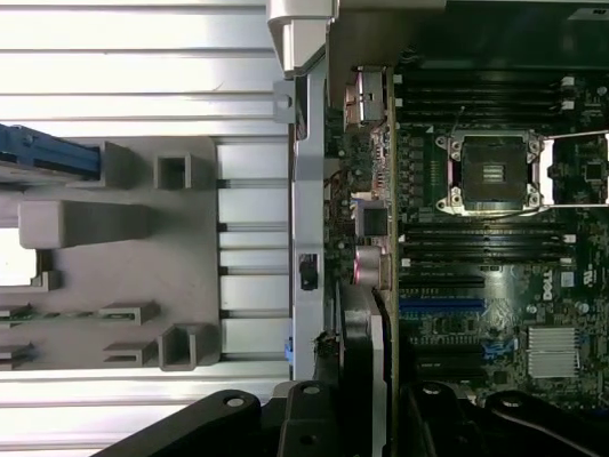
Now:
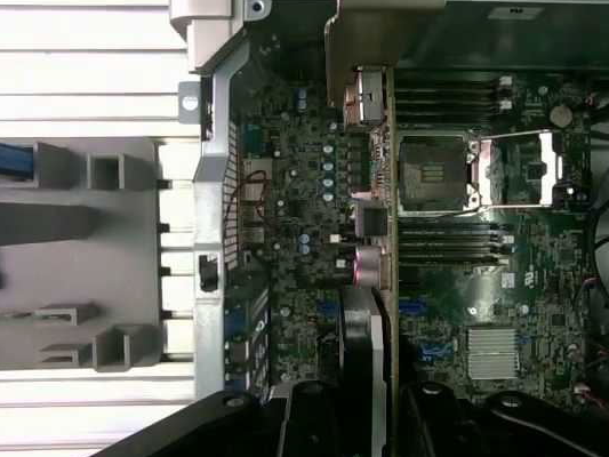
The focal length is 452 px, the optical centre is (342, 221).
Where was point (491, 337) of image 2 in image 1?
[551, 336]
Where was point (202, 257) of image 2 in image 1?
[305, 256]
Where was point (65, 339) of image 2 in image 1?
[128, 339]
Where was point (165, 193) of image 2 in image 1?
[224, 193]
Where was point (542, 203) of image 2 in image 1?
[607, 203]
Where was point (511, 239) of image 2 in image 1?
[573, 238]
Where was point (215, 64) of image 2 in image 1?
[310, 64]
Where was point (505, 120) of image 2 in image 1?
[565, 120]
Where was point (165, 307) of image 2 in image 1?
[223, 307]
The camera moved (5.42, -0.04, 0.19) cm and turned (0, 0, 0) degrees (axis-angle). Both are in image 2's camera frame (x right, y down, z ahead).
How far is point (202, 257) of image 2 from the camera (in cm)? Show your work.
Match in image 1: (305, 256)
Lens distortion: small
With the camera's turn undone = (305, 256) rotated by (0, 0, 0) degrees = (305, 256)
Disparity in x = 305 − 202 = 103 px
Pixels from centre = 305 − 342 = -37 px
Depth = (focal length × move right − pixels from centre × move ahead) ÷ disparity = (452 × 5.42 − (-37) × 0.19) ÷ 103 = (2449.84 − (-7.03)) ÷ 103 = 2456.87 ÷ 103 = 23.9 cm
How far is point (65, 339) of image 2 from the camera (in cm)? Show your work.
Match in image 1: (128, 339)
Lens distortion: small
With the camera's turn undone = (128, 339) rotated by (0, 0, 0) degrees = (128, 339)
Disparity in x = 128 − 65 = 63 px
Pixels from centre = 128 − 342 = -214 px
Depth = (focal length × move right − pixels from centre × move ahead) ÷ disparity = (452 × 5.42 − (-214) × 0.19) ÷ 63 = (2449.84 − (-40.66)) ÷ 63 = 2490.5 ÷ 63 = 39.5 cm
